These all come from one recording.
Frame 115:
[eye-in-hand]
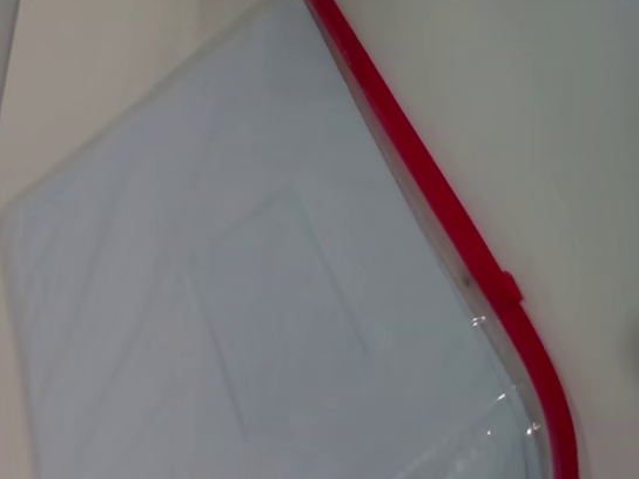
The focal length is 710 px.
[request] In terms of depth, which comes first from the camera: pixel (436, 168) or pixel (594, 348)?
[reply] pixel (594, 348)
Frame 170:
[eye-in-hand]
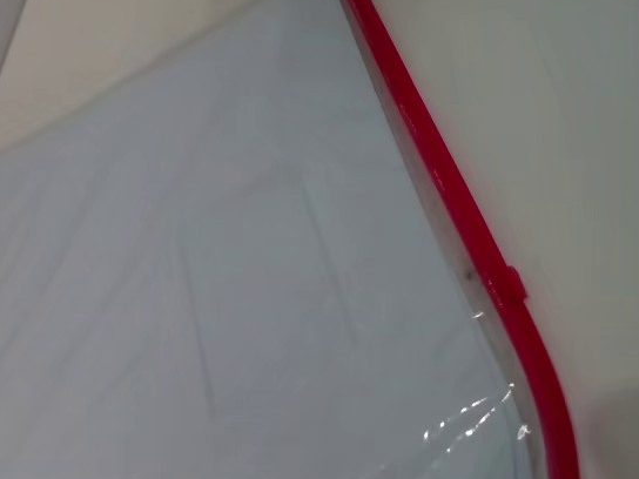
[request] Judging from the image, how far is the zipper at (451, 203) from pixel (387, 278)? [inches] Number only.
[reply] 1.4
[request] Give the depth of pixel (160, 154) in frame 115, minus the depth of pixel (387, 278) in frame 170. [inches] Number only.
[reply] 4.3
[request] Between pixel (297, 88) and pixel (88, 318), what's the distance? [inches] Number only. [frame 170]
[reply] 5.4
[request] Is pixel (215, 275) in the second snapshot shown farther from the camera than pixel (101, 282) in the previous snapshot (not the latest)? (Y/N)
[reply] N
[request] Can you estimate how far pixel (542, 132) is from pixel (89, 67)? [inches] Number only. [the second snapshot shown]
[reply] 10.4
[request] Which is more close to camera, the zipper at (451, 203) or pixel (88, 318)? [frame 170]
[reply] zipper at (451, 203)
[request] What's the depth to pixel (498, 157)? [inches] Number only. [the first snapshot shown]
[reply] 10.4
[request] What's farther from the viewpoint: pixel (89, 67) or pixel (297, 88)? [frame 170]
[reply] pixel (89, 67)
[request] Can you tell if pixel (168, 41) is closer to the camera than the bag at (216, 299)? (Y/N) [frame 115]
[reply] N
